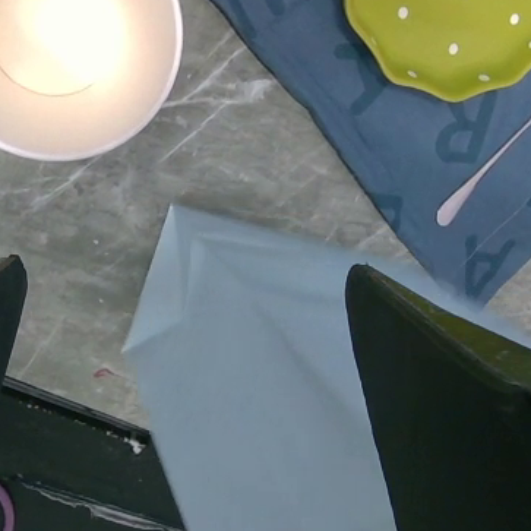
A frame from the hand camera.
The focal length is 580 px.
How far apart are the fingertips and the tan paper cup seen at (50, 13)? [millimetres] No need to be exact. Digits only. Answer: 173
